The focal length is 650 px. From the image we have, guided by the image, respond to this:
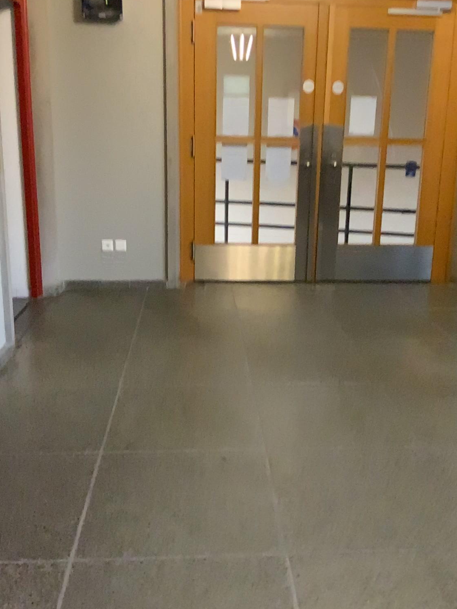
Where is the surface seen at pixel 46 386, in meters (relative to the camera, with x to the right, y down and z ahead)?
(-0.93, 0.42, 3.41)

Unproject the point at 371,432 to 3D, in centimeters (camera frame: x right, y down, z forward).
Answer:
(65, 58, 298)

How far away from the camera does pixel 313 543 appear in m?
2.24

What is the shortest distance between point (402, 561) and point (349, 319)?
2539 mm

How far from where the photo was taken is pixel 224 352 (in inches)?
152

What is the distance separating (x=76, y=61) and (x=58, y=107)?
366 millimetres

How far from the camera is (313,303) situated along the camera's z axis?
4938mm

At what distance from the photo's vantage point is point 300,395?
3323mm

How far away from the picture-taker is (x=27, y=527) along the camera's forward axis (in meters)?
2.29

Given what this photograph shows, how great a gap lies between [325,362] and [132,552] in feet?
6.12

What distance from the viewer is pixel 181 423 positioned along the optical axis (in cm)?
302

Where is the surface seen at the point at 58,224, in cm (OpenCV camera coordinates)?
(-128, -61, 493)

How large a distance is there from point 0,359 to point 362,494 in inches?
83.8

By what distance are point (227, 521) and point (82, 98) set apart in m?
3.55

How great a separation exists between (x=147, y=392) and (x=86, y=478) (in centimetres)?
78

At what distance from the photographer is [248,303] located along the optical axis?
4906 mm

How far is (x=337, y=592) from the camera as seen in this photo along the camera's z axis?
6.57ft

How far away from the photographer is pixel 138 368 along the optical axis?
363 cm
